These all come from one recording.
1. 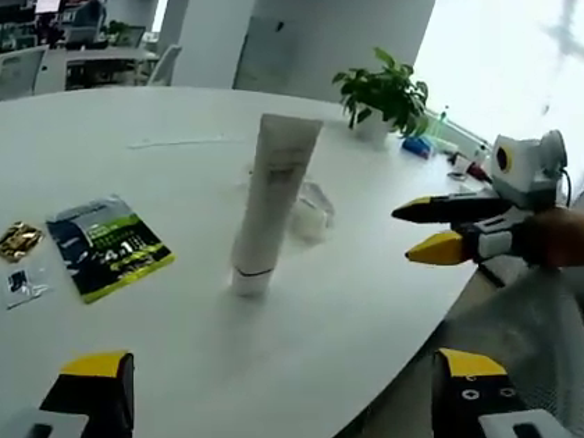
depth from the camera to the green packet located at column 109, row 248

11 inches

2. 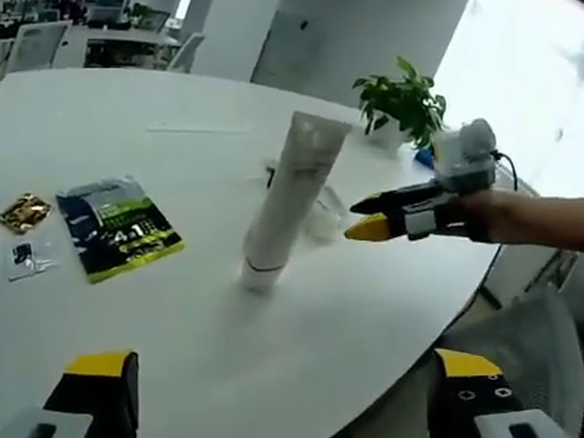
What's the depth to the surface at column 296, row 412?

8 inches

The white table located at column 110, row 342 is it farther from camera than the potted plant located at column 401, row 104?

no

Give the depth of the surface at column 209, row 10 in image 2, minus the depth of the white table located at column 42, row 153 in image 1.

74 inches

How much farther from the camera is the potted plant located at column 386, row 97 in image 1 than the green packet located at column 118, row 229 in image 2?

26 inches

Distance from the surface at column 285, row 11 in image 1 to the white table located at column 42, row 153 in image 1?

142 inches

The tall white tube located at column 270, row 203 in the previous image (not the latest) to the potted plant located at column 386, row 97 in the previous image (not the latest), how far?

35 inches

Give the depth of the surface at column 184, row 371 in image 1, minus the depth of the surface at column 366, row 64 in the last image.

-97 inches

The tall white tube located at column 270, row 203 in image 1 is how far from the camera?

10 inches

